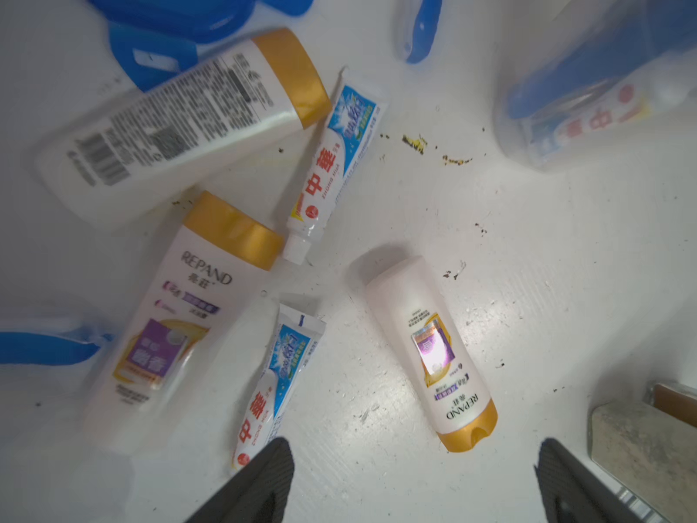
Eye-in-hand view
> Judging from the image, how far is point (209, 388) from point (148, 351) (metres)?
~0.040 m
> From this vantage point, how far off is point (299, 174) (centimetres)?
It's 17.4 cm away.
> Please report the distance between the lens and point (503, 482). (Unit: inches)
I'd estimate 7.8 in.
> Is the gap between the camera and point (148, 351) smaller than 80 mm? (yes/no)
no
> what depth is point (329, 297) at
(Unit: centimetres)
Estimated at 18.0 cm.
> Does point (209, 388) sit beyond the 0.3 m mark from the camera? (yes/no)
no
